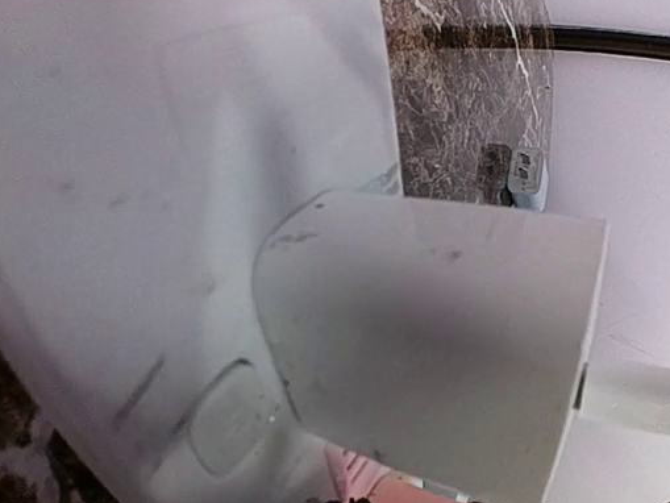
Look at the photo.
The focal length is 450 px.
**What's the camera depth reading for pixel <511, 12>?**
I'd say 30.1 cm.

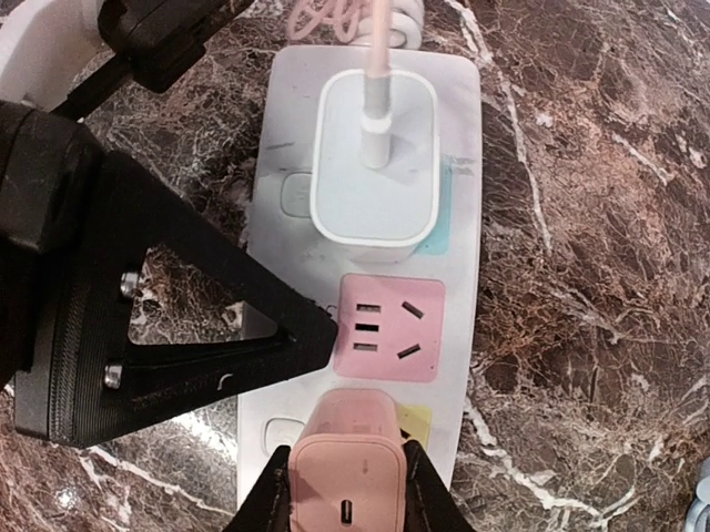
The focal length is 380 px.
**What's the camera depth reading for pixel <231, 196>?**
I'd say 15.5 cm.

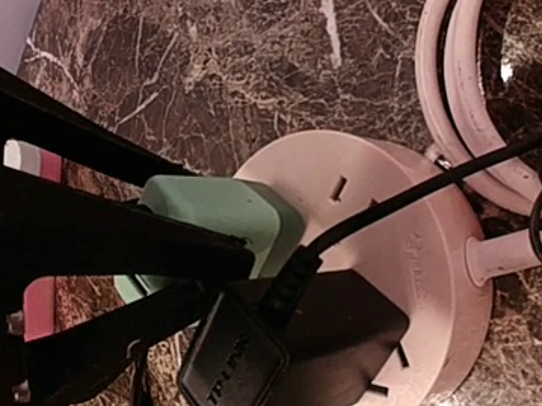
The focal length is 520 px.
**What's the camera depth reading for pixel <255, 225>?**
I'd say 13.7 cm.

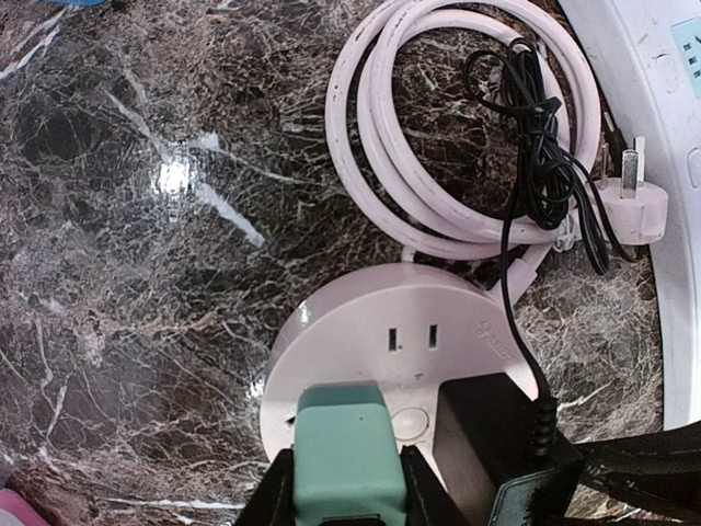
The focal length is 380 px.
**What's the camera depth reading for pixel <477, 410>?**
I'd say 9.7 cm.

